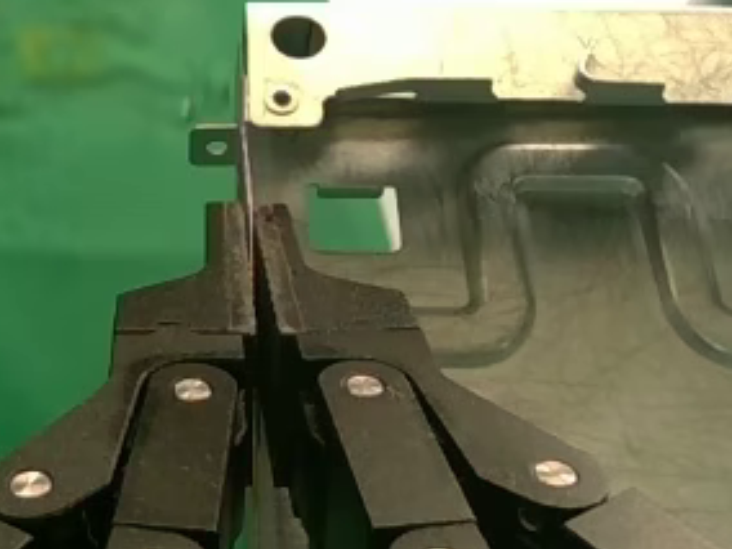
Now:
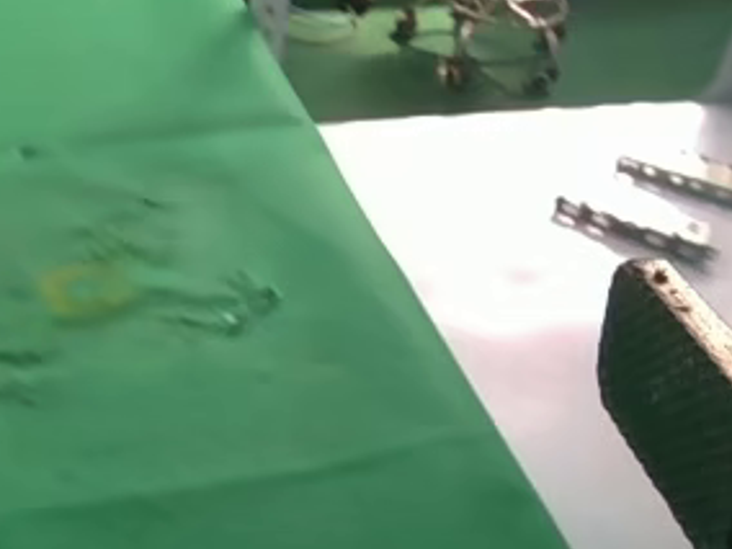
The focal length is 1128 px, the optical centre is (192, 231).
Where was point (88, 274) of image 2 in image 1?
[66, 40]
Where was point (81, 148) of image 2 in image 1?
out of view
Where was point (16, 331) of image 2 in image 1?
out of view
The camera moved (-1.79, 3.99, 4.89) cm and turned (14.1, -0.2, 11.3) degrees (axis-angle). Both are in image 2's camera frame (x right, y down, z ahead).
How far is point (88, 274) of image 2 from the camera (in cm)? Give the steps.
Same point in image 1: (66, 40)
Lens distortion: small
With the camera's turn undone = (66, 40) rotated by (-14.1, 0.2, -11.3) degrees = (64, 346)
Shift in y = 346 − 274 = 72 px
Pixels from centre = 346 − 231 = 115 px
Depth = (focal length × move down − pixels from centre × move ahead) ÷ shift = (1128 × 3.99 − 115 × 4.89) ÷ 72 = (4500.72 − 562.35) ÷ 72 = 3938.37 ÷ 72 = 54.7 cm
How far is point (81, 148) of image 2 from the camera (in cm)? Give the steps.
Same point in image 1: out of view, so can't triangulate
Estimated depth ≈ 62.4 cm
